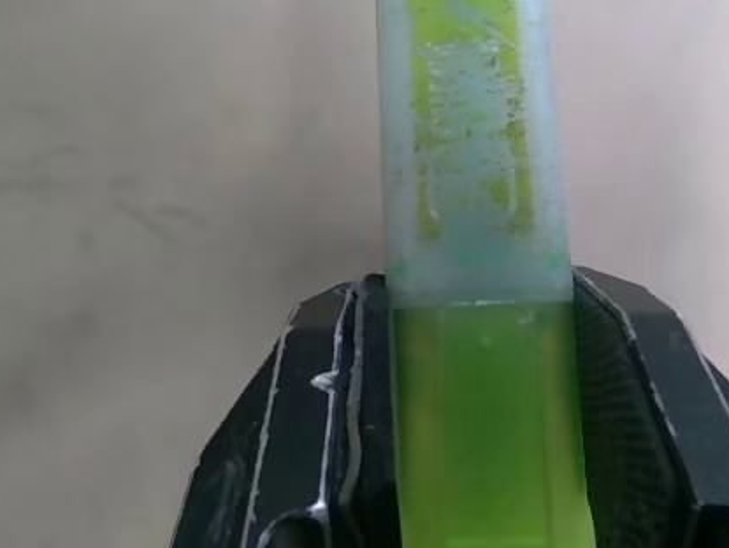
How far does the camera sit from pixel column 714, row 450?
2.4 inches
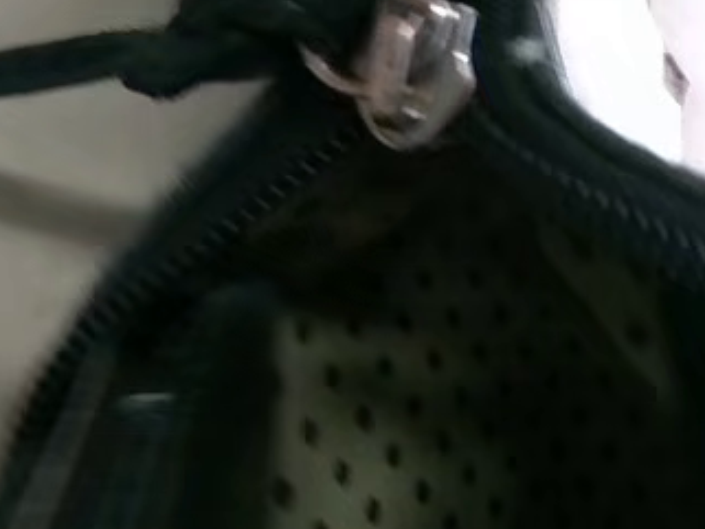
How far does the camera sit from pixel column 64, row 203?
4.1 inches
